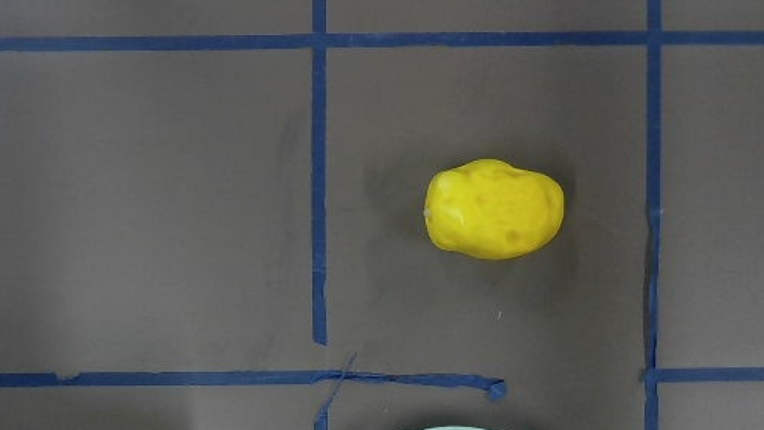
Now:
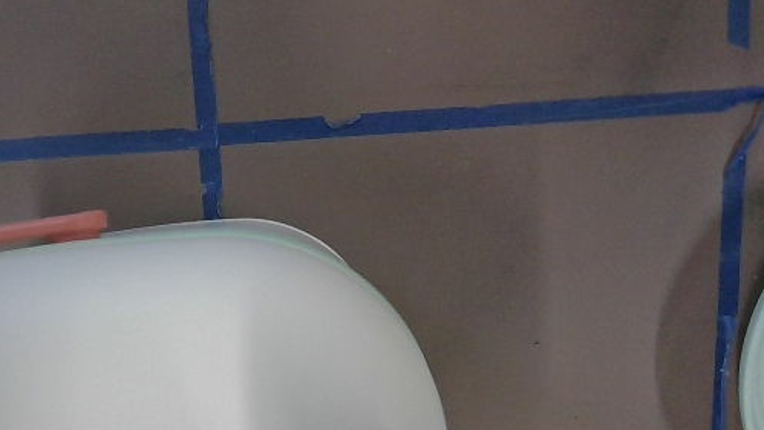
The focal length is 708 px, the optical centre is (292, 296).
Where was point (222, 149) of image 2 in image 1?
out of view
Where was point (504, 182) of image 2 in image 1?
[171, 421]
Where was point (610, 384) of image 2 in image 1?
out of view
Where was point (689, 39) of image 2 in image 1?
[288, 338]
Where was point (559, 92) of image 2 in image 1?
[206, 367]
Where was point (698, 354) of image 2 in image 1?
out of view
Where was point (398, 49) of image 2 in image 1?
[104, 335]
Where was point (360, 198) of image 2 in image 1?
[77, 425]
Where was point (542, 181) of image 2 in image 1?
[195, 421]
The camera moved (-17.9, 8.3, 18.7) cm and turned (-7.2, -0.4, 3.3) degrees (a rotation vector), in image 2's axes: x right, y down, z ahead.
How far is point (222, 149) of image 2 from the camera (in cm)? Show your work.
In image 1: out of view, so can't triangulate
Estimated depth ≈ 32.7 cm
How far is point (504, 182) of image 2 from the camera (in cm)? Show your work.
In image 1: (171, 421)
Lens distortion: small
With the camera's turn undone = (171, 421) rotated by (7.2, 0.4, -3.3) degrees = (183, 337)
Shift in x = 183 - 504 = -321 px
Pixels from centre = 183 - 292 = -109 px
Depth = (focal length · move right - pixels from centre · move ahead) / shift = (708 · (-17.9) - (-109) · 18.7) / (-321) = (-12673.2 - (-2038.3)) / (-321) = -10634.9 / (-321) = 33.1 cm
